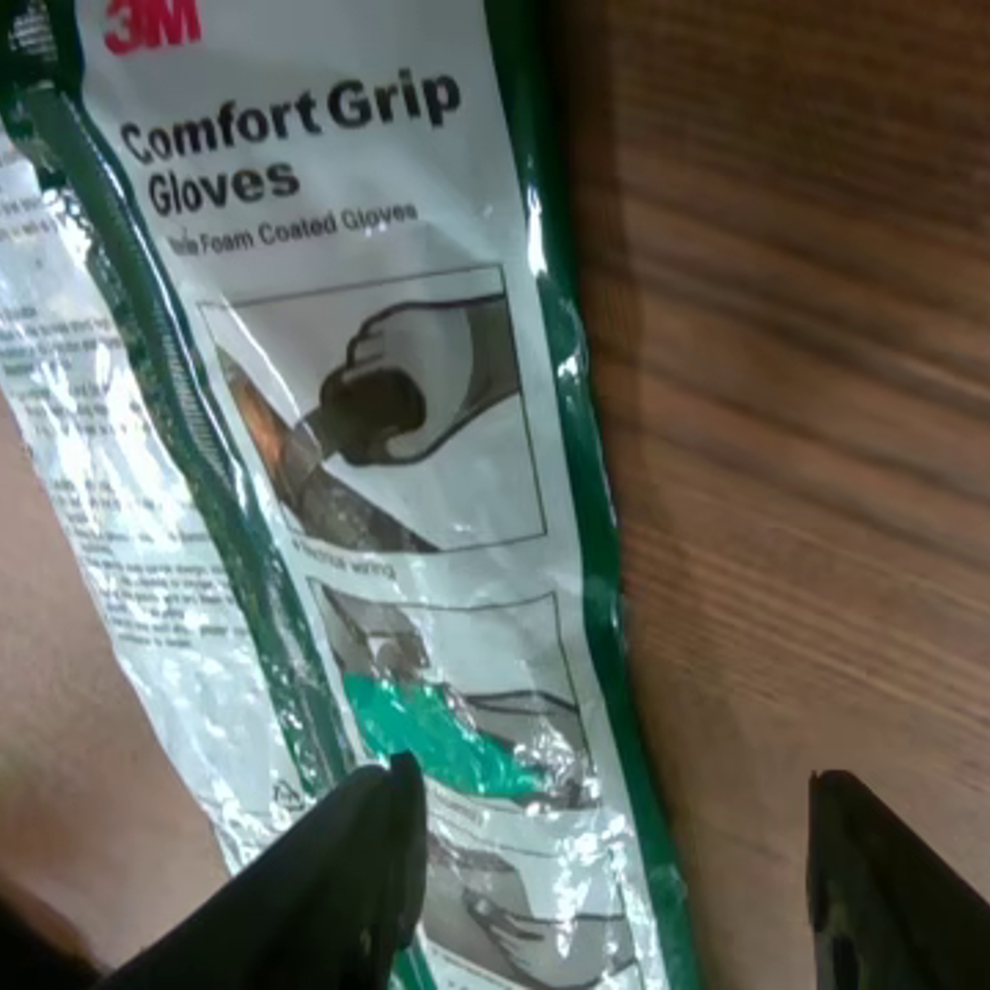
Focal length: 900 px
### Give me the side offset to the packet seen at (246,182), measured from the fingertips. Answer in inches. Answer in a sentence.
The arm's lateral step to align the jaws with the packet seen at (246,182) is 2 in to the left.

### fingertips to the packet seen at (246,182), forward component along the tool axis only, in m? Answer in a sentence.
The forward distance from the fingertips along the approach axis to the packet seen at (246,182) is 0.05 m.

